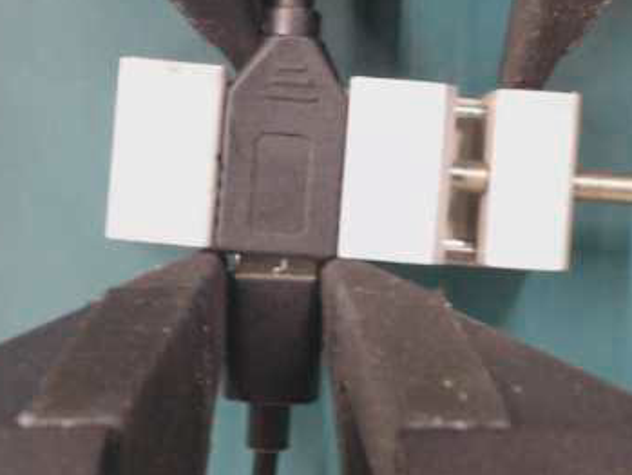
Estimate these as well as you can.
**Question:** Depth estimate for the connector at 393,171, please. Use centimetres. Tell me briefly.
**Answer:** Looks like 15.3cm.

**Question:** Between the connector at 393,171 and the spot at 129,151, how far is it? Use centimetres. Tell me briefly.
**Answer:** About 3.5cm, straight-line.

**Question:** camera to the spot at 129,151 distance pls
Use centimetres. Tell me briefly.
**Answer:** About 15.5cm from the camera.

